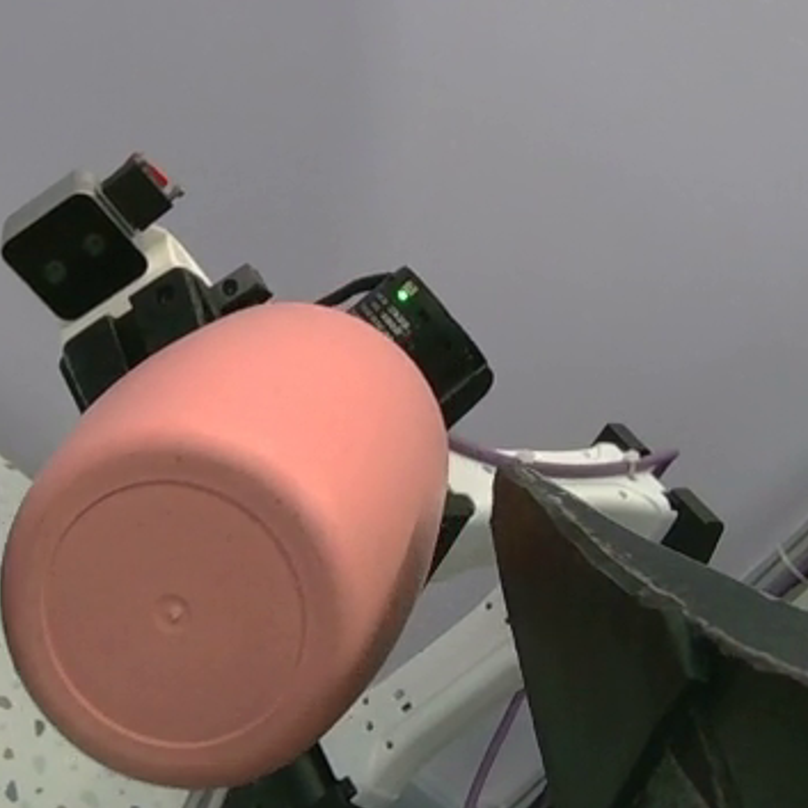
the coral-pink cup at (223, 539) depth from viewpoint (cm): 11.8
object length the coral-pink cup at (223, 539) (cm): 8.8
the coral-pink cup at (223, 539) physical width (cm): 5.5
